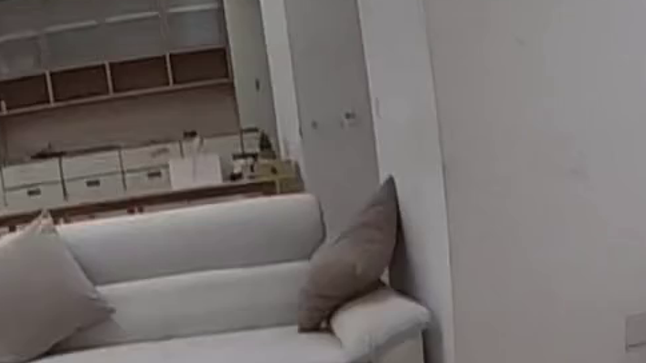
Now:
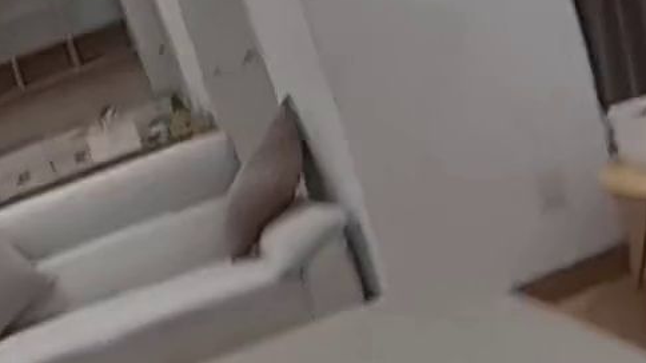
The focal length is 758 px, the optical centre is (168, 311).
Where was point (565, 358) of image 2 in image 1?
out of view
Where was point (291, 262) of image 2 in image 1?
[363, 352]
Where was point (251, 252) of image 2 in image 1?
[321, 329]
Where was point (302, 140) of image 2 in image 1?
[397, 227]
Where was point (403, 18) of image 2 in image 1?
[532, 127]
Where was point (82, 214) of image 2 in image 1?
[154, 246]
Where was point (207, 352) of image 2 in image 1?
out of view
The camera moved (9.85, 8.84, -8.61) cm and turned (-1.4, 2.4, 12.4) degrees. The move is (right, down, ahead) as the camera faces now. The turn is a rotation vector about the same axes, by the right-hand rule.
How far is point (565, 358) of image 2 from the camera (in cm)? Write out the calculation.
In image 1: out of view, so can't triangulate
Estimated depth ≈ 82.7 cm
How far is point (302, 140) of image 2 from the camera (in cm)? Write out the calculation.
In image 1: (397, 227)
Lens distortion: too large to triangulate
Estimated depth ≈ 232.8 cm
